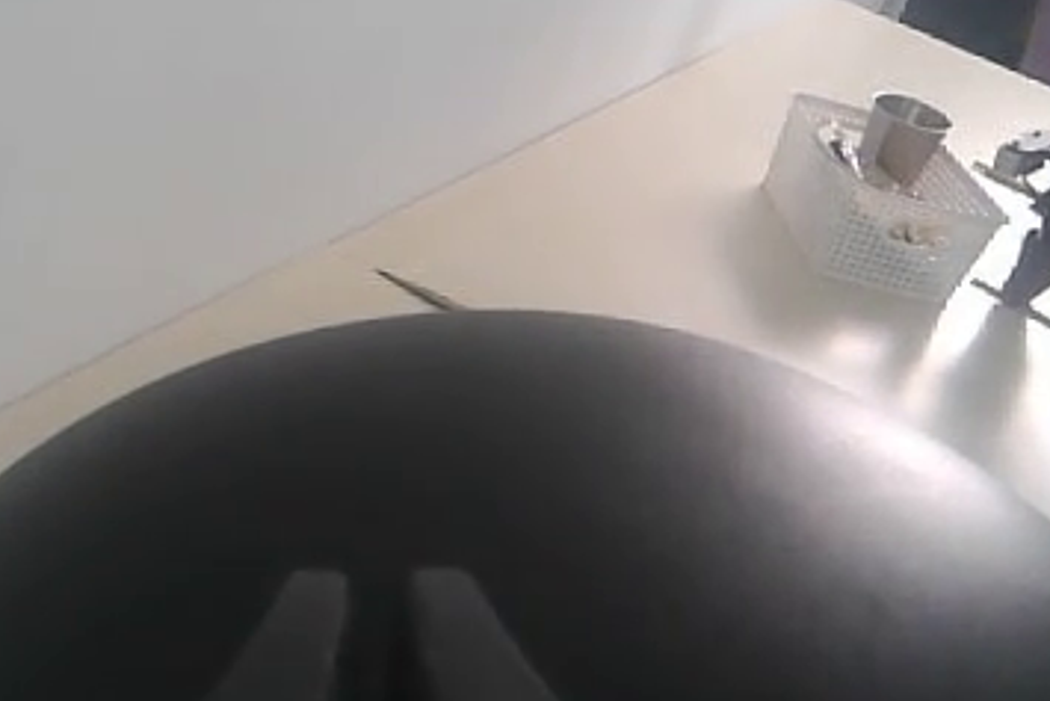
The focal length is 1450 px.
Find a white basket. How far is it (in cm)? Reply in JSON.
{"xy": [912, 241], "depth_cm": 113.2}
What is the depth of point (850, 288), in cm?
114.8
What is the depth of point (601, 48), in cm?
123.6
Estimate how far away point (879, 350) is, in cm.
106.7
